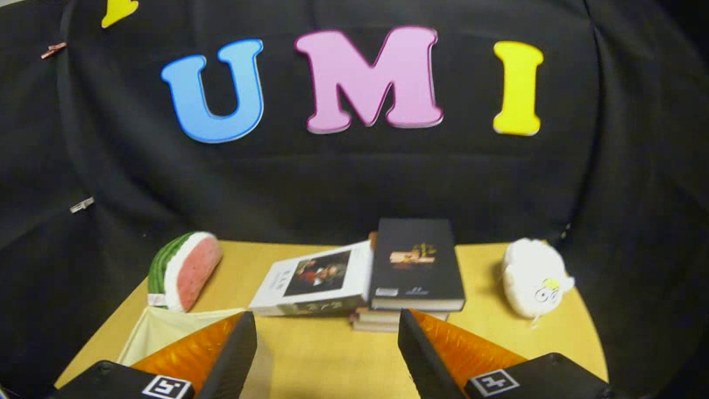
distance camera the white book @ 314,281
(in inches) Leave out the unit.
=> 22.2
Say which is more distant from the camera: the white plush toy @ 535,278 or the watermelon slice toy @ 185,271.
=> watermelon slice toy
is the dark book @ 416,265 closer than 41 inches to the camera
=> yep
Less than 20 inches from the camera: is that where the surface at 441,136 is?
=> nope
